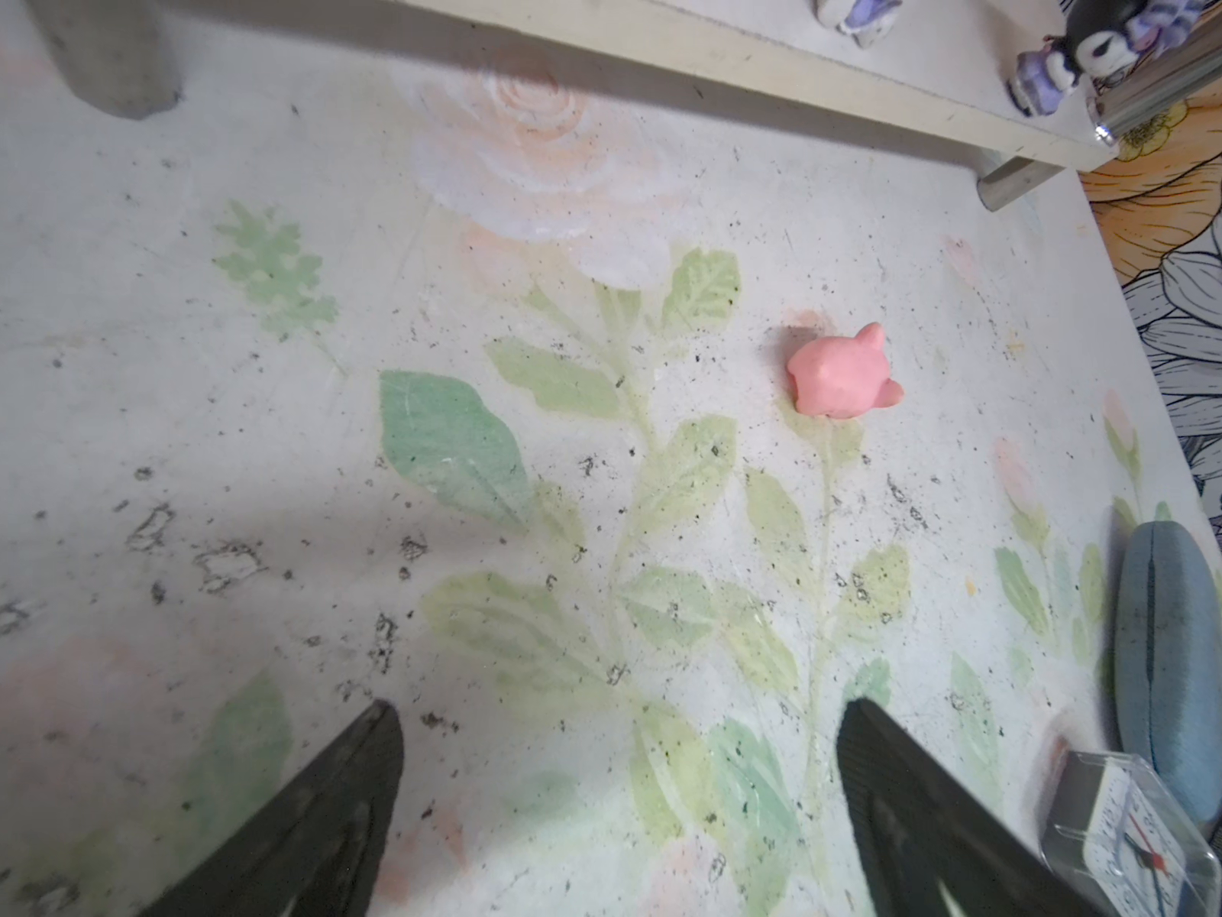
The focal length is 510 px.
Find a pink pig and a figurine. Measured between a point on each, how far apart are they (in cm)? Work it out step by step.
Pink pig: at (838, 367), depth ≈ 19.8 cm
Figurine: at (1113, 30), depth ≈ 20.7 cm
Gap in the image plane ≈ 17.3 cm
Depth gap = 20.7 − 19.8 = 0.9 cm
Total distance = √(gap in the image plane² + depth gap²) = √(17.3² + 0.9²) = 17.3 cm
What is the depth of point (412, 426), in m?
0.139
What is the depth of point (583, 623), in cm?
15.0
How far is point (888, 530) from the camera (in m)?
0.227
